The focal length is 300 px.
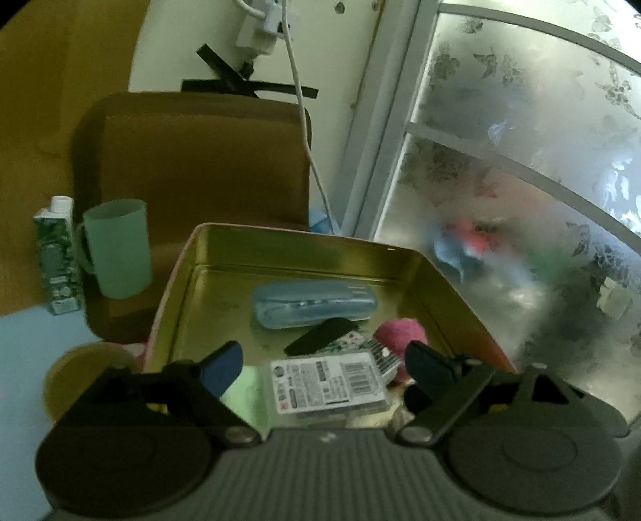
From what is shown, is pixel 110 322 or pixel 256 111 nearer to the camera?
pixel 110 322

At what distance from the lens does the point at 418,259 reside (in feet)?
1.328

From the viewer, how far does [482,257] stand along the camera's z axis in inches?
18.57

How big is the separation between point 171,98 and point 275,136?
163 millimetres

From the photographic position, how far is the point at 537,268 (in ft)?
1.309

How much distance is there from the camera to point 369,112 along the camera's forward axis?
0.494 meters

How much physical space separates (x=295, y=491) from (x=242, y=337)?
0.845ft

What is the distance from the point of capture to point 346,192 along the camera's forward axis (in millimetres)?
578

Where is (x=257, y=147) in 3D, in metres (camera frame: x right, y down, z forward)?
(-0.101, -0.180, 0.386)

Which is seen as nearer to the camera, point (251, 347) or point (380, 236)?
point (251, 347)

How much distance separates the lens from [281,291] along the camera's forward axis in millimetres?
312

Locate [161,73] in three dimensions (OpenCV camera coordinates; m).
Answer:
(-0.207, -0.250, 0.262)

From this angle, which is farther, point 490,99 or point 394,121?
point 394,121

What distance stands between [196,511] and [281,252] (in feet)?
1.143

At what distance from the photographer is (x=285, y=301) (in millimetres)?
303

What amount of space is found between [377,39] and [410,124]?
18.6cm

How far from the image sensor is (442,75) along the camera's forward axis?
42.5cm

